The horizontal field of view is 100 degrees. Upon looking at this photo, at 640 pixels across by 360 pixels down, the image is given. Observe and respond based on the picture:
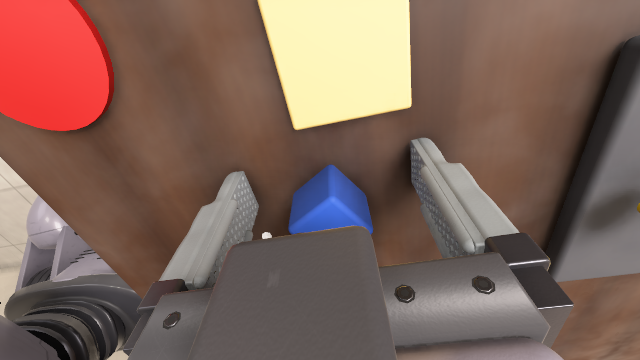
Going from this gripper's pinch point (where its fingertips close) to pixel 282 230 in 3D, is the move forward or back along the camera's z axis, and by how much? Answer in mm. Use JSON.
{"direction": "forward", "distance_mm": 25}

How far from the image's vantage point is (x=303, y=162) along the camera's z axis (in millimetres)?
153

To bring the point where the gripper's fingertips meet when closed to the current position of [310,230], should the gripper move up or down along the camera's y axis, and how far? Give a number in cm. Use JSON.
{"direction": "down", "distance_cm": 2.8}

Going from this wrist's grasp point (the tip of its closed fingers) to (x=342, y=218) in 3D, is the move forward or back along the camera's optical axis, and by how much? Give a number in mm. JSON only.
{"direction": "back", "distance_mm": 27}

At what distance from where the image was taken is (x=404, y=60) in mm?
119

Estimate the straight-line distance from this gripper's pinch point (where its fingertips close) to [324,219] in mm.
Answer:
34

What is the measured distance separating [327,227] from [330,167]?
0.111ft

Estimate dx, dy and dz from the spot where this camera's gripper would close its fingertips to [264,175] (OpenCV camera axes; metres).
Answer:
(-0.038, 0.000, 0.000)

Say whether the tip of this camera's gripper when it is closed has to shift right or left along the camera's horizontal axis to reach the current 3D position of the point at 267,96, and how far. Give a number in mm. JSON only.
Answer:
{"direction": "left", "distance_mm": 31}

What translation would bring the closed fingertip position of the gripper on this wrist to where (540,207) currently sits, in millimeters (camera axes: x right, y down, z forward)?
(135, 20, 12)

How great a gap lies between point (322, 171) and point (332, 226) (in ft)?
0.109

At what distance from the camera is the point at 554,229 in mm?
178

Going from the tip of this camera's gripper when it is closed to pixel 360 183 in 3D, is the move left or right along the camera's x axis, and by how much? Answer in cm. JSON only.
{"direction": "right", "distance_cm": 1.9}

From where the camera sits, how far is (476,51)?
0.395ft

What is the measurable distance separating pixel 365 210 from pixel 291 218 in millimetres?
40

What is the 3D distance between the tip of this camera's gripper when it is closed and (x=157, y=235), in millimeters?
128

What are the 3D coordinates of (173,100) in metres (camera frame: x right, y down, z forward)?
(-0.073, -0.040, 0.134)

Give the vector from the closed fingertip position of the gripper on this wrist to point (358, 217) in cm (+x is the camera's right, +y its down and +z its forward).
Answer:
(1.4, 2.1, -2.5)

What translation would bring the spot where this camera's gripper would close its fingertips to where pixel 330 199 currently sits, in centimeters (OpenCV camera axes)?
(0.0, 1.2, -3.2)

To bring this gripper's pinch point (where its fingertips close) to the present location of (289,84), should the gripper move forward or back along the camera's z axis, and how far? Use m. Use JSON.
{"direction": "back", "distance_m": 0.033}
